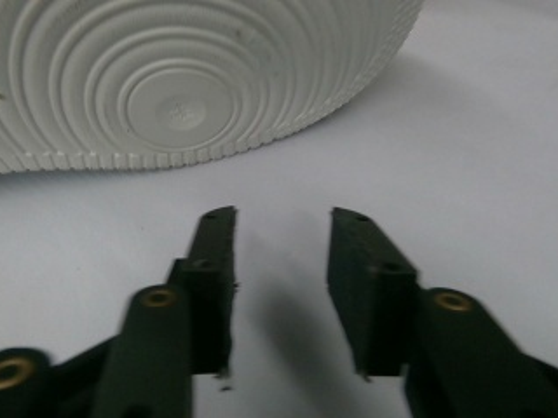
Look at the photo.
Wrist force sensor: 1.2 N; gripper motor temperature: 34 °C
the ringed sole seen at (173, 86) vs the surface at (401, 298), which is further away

The ringed sole seen at (173, 86)

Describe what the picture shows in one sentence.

Two black gripper jaws with brass-coloured fittings reach over a plain white surface towards an off-white, curved-edged object patterned with raised rings, which looks like the sole of a shoe.

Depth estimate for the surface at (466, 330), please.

6.5cm

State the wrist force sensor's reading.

The wrist force sensor reads 1.2 N.

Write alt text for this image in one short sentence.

A black two-fingered gripper faces a pale object with concentric ridges on a white surface.

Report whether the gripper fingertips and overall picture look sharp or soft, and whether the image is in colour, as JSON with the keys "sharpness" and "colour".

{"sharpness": "soft", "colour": true}

